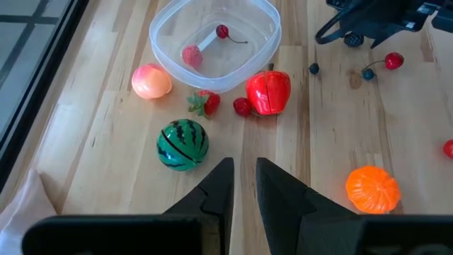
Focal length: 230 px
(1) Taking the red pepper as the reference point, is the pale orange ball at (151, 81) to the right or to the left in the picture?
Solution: Left.
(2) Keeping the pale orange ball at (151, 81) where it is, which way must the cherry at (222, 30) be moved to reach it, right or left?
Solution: Left.
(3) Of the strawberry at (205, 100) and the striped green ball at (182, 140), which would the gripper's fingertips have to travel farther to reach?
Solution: The strawberry.
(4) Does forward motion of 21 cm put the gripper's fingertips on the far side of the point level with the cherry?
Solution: No.
